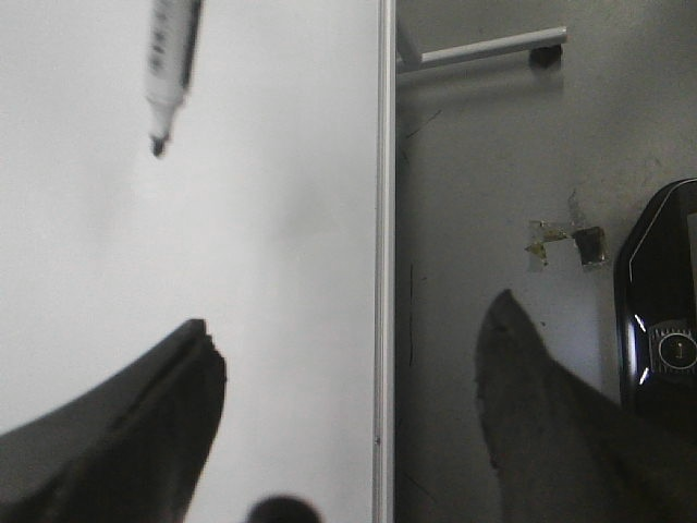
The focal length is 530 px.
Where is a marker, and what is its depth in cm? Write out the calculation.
Pixel: (178, 46)
Endpoints: (146, 75), (189, 79)
Apparent size = sqrt((189 - 146)^2 + (79 - 75)^2) = 43 px
Real size ≈ 2.1 cm
Depth = focal length * real size / apparent size = 530 * 2.1 / 43 = 25.9 cm
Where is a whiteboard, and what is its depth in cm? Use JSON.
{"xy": [255, 231], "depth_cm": 35.1}
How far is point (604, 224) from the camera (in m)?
1.02
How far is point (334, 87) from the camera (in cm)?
40.4
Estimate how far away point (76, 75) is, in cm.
30.2
